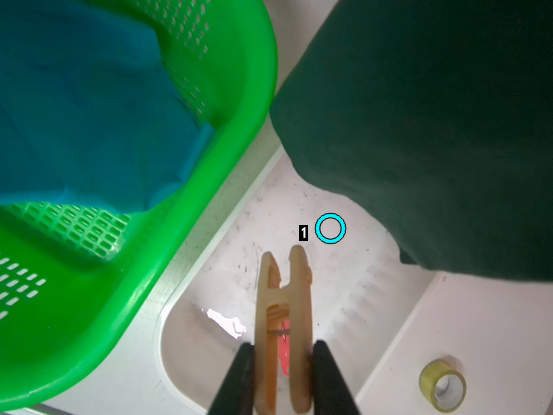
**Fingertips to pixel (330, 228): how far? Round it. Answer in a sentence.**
Distance from the claw tips to pixel (330, 228) is estimated at 19cm.

